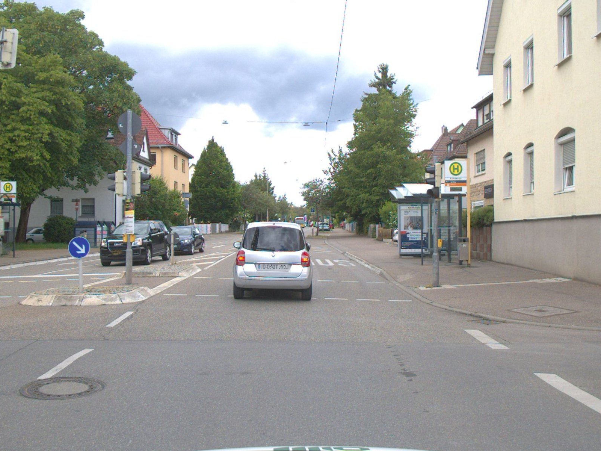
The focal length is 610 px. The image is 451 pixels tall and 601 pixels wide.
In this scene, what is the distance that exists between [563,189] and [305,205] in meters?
44.6

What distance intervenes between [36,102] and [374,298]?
25.0 m

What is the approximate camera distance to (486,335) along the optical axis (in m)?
9.02

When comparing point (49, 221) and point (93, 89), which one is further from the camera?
point (49, 221)

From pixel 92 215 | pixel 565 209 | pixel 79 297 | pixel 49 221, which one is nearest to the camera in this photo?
pixel 79 297

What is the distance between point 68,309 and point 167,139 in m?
58.2

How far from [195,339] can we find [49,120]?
1224 inches

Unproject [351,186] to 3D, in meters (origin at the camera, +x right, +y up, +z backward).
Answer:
(4.84, 3.55, -57.86)

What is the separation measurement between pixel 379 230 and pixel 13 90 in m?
29.6

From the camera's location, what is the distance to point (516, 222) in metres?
19.7

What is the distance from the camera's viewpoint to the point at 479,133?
123 feet

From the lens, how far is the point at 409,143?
5580cm

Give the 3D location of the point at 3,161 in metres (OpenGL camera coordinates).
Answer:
(-15.21, 3.12, -30.78)

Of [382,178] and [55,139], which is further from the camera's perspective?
[382,178]

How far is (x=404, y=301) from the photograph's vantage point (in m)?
13.0

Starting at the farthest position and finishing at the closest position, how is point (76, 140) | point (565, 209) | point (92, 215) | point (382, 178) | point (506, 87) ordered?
1. point (382, 178)
2. point (92, 215)
3. point (76, 140)
4. point (506, 87)
5. point (565, 209)

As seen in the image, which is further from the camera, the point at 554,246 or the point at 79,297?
the point at 554,246

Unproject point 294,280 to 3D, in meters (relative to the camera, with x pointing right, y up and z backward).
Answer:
(-0.12, -1.02, -11.82)

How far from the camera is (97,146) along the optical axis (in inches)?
1537

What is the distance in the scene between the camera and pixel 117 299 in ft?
37.8

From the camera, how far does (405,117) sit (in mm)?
56325

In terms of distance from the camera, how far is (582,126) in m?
14.8

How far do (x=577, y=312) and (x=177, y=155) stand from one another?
6123 cm
